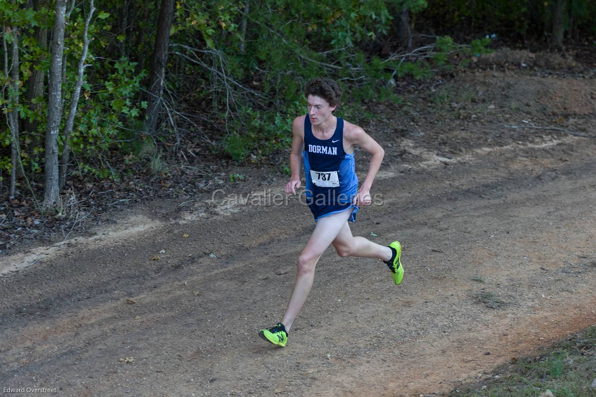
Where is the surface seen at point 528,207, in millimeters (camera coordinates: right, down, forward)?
(2778, 113, 14289)

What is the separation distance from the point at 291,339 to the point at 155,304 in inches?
61.6

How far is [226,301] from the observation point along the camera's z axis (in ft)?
33.6

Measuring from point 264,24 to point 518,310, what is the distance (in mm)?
8117

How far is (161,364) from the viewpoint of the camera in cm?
846

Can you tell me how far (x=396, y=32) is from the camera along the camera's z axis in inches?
1047

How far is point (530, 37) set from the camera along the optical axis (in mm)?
30312

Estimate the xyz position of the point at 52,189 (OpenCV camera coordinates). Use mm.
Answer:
(-2746, -100, 13234)

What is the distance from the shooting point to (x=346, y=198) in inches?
353

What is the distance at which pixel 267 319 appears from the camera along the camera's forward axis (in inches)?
380

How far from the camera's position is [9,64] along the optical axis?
13.9 m

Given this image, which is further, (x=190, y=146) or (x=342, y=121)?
(x=190, y=146)

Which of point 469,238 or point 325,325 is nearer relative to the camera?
point 325,325

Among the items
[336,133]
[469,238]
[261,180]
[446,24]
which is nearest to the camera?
[336,133]

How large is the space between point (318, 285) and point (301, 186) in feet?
14.7

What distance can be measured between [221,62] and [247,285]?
6.93 meters

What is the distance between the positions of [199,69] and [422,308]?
30.0 feet

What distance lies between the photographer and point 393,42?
2594cm

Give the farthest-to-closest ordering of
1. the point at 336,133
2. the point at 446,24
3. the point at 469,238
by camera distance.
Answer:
the point at 446,24 → the point at 469,238 → the point at 336,133

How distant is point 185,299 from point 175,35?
26.2ft

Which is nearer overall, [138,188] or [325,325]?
[325,325]

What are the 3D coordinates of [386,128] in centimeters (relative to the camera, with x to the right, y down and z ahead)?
(145, -115, 1942)

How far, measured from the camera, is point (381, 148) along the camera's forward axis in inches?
362
